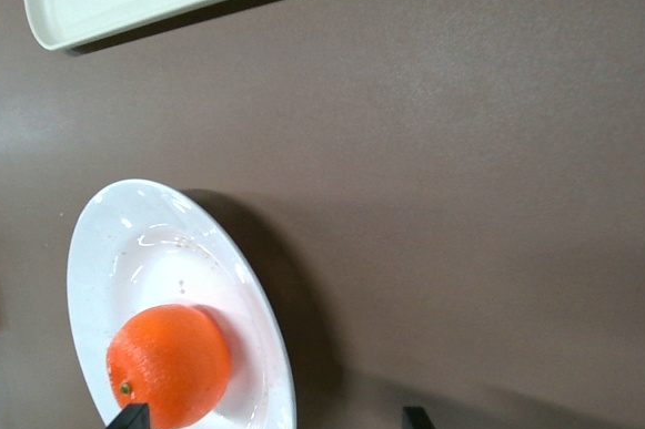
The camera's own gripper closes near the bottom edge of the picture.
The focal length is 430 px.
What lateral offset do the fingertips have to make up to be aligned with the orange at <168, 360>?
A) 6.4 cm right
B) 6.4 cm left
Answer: B
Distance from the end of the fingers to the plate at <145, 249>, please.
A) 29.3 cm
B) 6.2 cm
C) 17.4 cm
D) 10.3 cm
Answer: C
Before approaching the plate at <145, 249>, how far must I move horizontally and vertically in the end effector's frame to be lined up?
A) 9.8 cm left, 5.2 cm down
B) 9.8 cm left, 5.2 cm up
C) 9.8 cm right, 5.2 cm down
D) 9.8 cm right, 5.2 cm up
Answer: B
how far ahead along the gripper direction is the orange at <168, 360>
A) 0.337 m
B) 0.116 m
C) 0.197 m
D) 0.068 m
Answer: D
